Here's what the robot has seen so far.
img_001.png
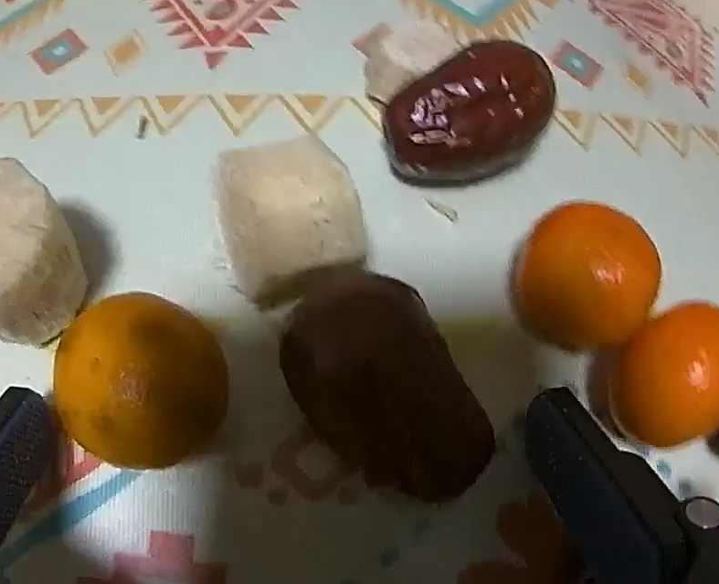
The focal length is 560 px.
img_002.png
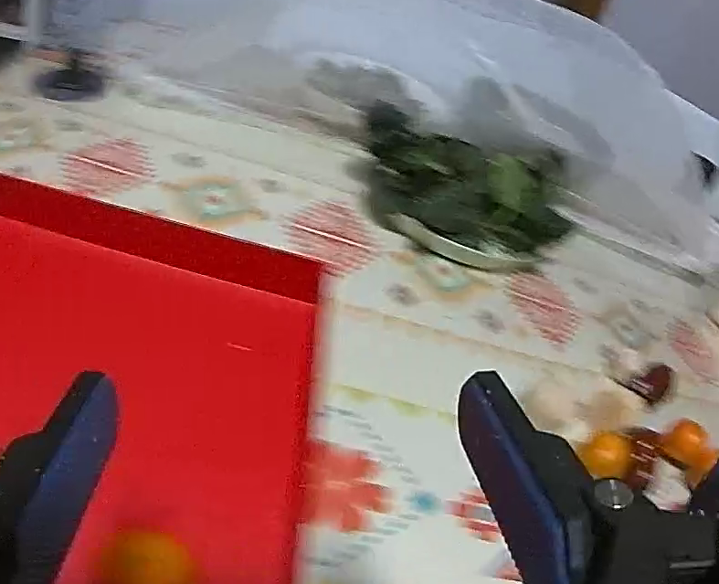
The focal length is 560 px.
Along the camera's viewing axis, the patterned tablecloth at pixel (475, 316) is 16.1 inches out.
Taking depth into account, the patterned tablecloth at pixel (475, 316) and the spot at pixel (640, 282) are 10.0 inches apart.
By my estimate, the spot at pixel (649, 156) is 22.5 inches from the camera.
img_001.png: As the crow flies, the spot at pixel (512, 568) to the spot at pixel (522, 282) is 2.5 inches.
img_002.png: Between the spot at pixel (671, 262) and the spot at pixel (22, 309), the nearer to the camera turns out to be the spot at pixel (22, 309).
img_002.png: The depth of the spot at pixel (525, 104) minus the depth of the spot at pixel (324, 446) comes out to 13.2 inches.
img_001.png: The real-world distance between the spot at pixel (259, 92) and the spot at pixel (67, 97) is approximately 2.4 inches.
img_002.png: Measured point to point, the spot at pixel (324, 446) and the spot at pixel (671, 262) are 19.3 inches apart.
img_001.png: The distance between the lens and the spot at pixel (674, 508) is 2.8 inches.
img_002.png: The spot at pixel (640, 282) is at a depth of 21.4 inches.
